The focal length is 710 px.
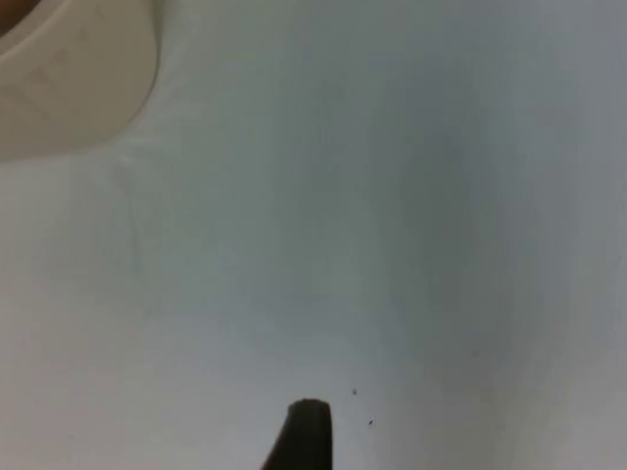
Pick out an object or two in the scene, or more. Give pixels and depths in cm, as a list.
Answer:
- table (429, 193): 37.8 cm

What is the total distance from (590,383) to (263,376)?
6.42 inches

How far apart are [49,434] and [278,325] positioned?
0.127m

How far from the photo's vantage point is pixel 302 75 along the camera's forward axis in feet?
1.292

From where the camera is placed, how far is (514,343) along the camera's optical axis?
36.0 centimetres

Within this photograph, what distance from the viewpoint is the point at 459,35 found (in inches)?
15.57

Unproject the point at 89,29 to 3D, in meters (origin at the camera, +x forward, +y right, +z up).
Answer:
(0.275, -0.085, 0.078)

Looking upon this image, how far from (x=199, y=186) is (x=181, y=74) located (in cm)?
6.5

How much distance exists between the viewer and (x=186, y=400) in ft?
1.179

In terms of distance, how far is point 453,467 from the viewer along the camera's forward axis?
1.143 ft

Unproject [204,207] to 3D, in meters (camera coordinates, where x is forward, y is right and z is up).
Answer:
(0.380, -0.058, 0.015)

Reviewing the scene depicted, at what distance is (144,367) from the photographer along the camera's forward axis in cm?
36.4

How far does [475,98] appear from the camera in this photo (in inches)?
15.26

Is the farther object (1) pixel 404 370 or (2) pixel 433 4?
(2) pixel 433 4

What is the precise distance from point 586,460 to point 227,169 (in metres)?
0.234

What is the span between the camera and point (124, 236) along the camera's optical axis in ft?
1.242
